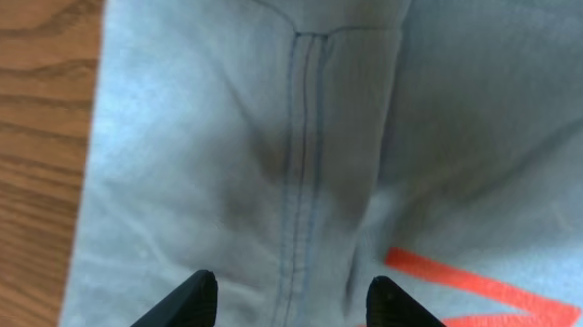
The camera sees the spot at (253, 309) at a depth of 0.121m.
The camera sees the spot at (211, 136) at a depth of 0.106m.
The camera sees the spot at (348, 157) at a depth of 0.098m.
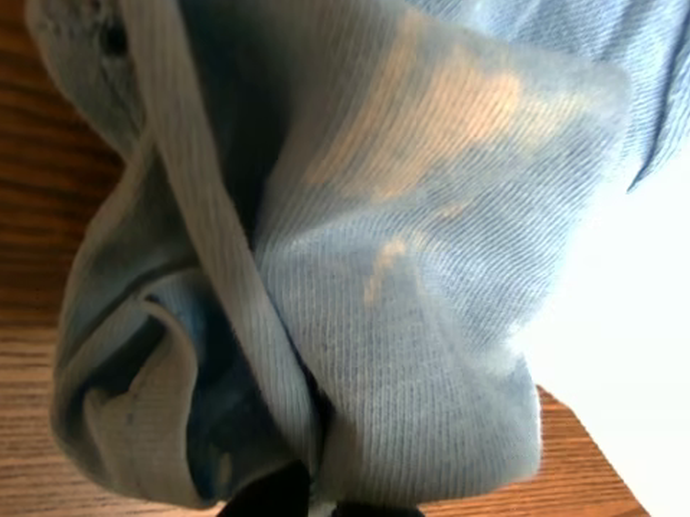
The camera sees the spot at (267, 372) at a depth of 0.081m.
The camera sees the spot at (205, 342) at a depth of 0.085m.
The camera sees the spot at (262, 460) at a depth of 0.089m.
